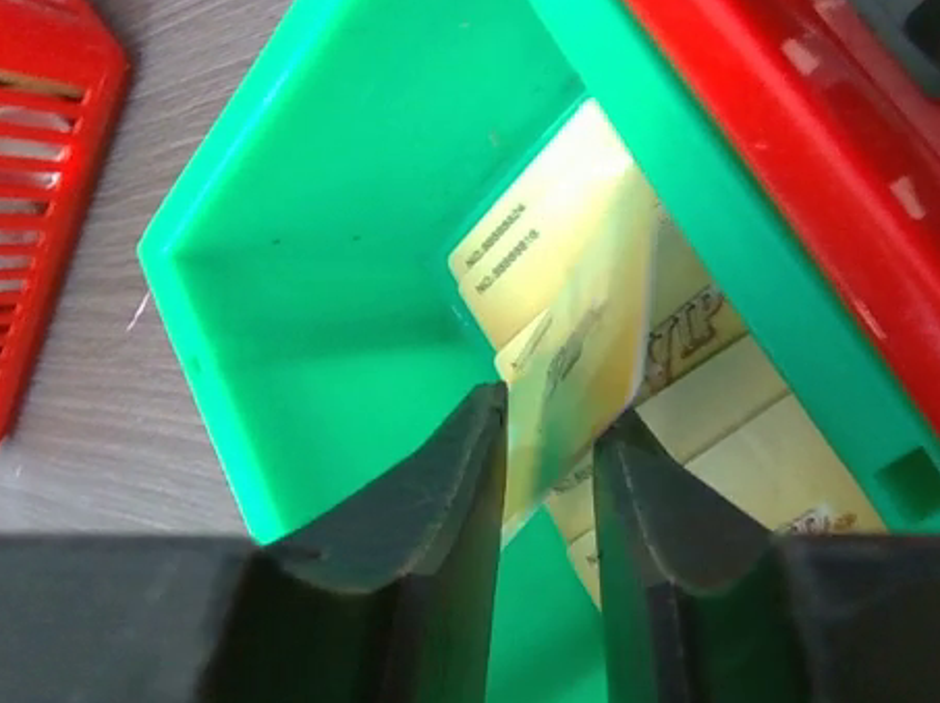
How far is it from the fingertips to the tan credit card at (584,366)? 1.7 centimeters
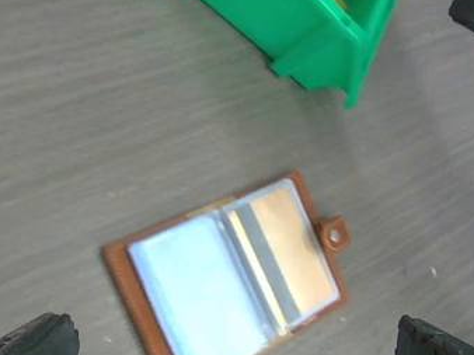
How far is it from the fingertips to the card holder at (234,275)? 20.7 centimeters
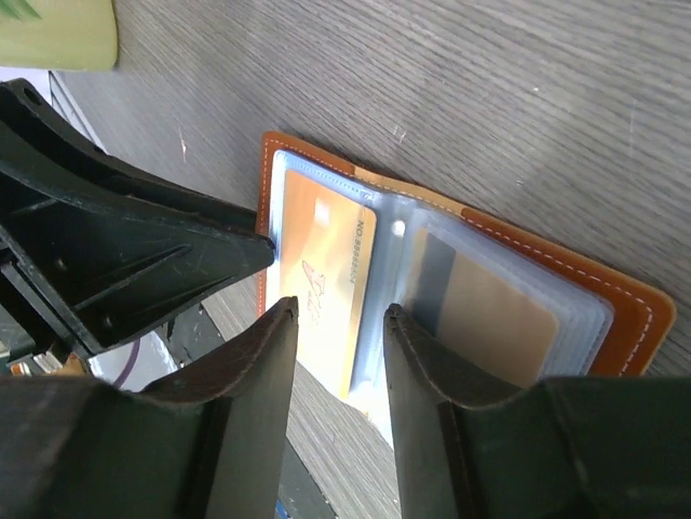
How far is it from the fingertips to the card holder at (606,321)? 8.2 centimeters
